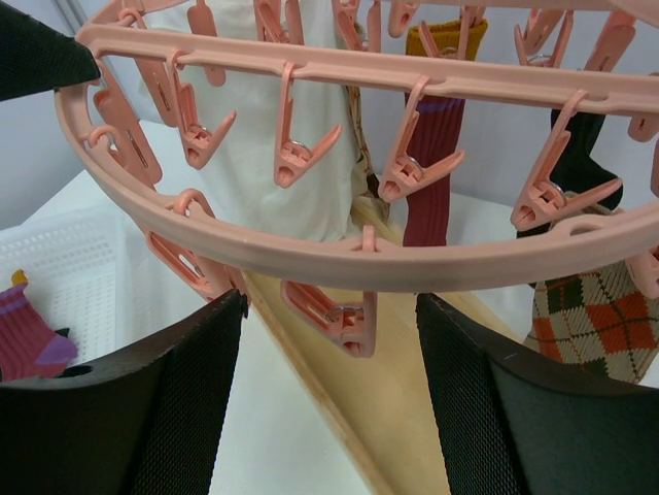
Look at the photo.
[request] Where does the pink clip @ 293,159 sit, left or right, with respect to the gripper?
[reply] left
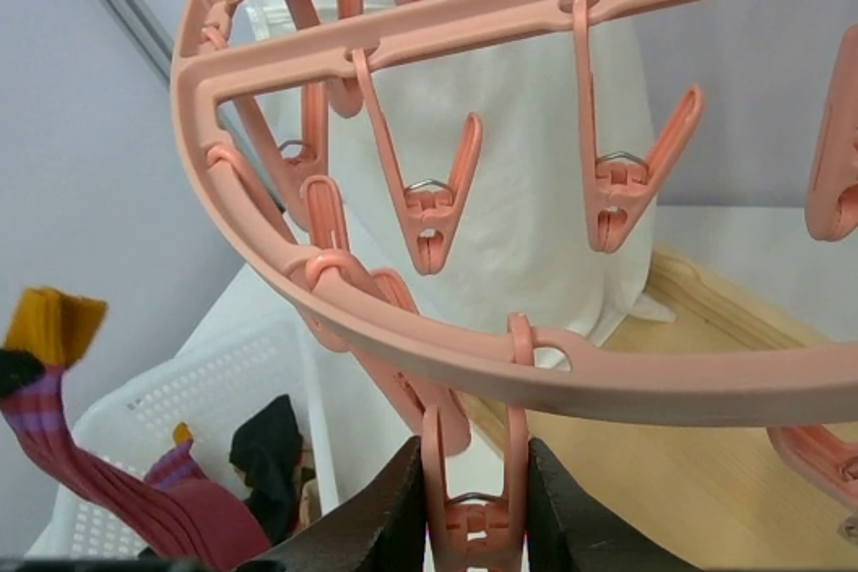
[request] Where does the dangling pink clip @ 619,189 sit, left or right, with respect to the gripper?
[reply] right
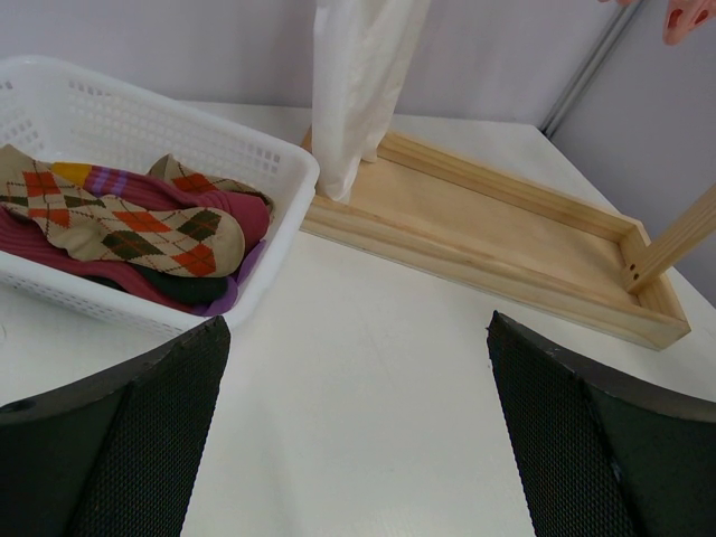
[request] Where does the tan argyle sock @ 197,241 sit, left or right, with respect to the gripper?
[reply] left
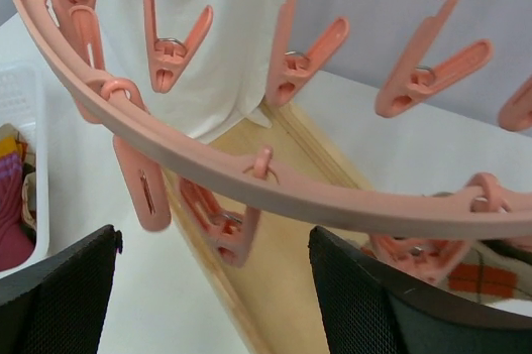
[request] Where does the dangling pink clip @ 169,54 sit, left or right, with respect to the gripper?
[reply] left
